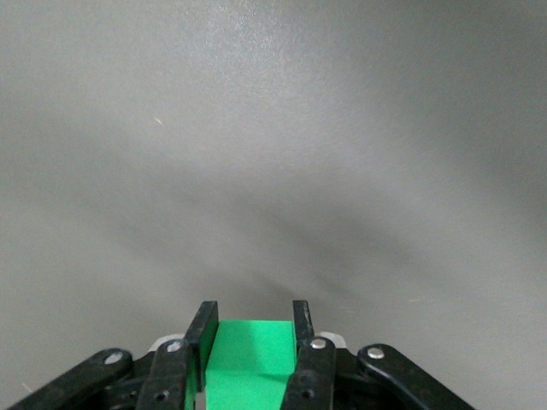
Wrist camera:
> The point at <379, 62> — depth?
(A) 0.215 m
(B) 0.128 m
A
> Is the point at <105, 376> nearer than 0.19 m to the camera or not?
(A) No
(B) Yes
B
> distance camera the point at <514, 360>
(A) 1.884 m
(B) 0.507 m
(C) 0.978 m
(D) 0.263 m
D
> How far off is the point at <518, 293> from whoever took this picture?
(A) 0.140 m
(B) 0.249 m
B
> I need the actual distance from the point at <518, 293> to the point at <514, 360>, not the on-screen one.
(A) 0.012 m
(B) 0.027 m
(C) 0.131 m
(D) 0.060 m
D
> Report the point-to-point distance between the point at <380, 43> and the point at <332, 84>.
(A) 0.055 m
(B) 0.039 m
B
